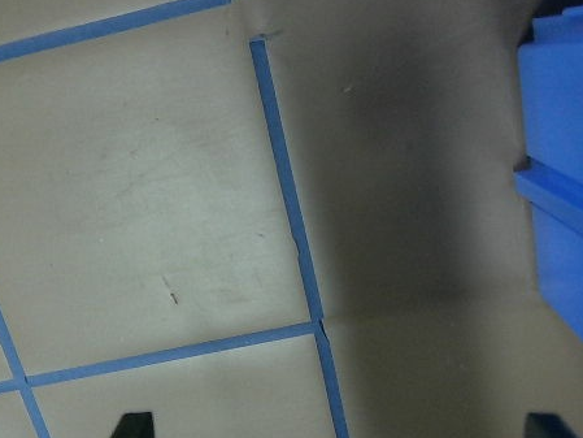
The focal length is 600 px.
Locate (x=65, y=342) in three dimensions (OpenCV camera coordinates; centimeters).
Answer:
(-17.6, 9.6, 46.3)

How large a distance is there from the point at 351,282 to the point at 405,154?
10.2cm

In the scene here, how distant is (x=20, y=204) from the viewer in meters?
0.43

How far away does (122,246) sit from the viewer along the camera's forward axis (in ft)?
1.45

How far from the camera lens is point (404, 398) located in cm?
46.9

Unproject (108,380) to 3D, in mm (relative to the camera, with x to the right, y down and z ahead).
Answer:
(-145, 128, 471)

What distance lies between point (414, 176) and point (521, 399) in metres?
0.20

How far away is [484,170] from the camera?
16.50 inches

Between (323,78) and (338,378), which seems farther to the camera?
(338,378)

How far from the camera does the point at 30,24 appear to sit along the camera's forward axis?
0.40m

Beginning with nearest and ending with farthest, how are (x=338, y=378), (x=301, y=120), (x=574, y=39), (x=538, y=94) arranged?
(x=574, y=39) < (x=538, y=94) < (x=301, y=120) < (x=338, y=378)

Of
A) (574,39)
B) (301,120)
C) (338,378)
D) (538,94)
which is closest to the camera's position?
(574,39)

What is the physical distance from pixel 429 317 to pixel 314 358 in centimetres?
9.2

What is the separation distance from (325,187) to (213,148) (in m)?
0.08

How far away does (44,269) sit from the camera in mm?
447

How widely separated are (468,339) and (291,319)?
134mm

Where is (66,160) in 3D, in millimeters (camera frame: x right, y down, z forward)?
(-159, -41, 424)

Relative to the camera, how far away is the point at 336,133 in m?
0.41

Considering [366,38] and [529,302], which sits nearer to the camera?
[366,38]

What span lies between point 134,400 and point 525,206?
333 millimetres

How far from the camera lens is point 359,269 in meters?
0.44

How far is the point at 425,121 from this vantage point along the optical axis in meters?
0.41

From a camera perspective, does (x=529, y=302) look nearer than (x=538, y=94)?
No
